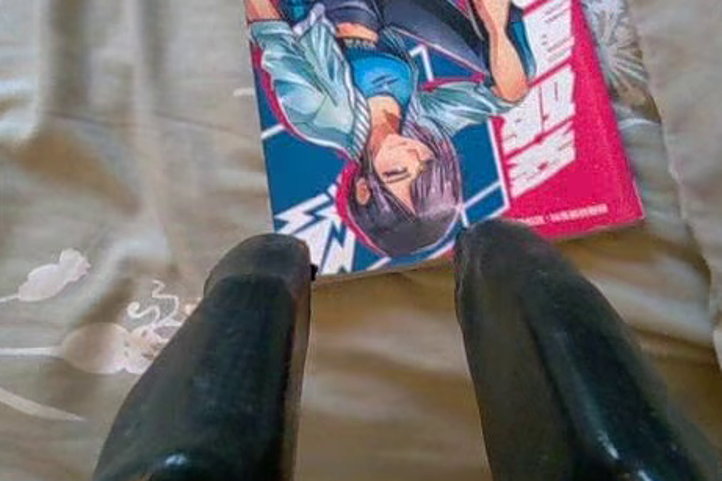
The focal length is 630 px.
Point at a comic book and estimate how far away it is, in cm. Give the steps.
Location: (431, 91)
Edge pixels: (256, 78), (588, 31)
Size in pixels = sqrt((588 - 256)^2 + (78 - 31)^2) = 335 px
Actual size ≈ 14.4 cm
Distance from the camera = focal length * actual size / size in pixels = 630 * 14.4 / 335 = 27.1 cm
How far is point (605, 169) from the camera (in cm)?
25.0
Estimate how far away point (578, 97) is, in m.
0.260
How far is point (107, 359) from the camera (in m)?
0.266
